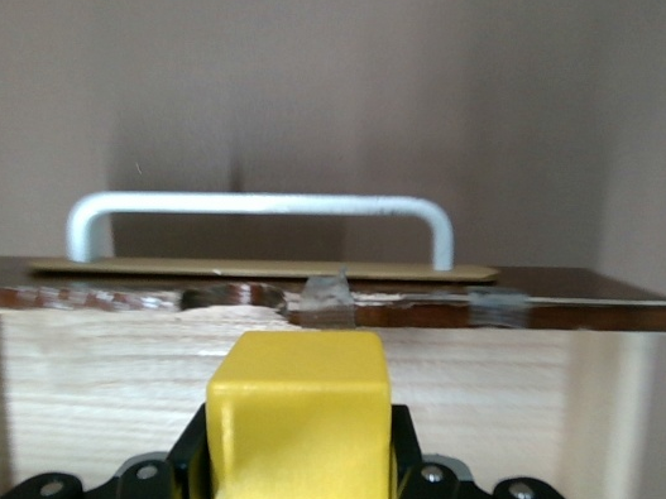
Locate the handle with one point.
column 260, row 206
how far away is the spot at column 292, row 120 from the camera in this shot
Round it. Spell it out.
Fourteen inches
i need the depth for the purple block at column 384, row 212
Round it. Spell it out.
No purple block visible
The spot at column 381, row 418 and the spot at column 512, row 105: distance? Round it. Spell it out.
Eleven inches
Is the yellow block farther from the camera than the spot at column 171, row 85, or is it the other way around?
The spot at column 171, row 85
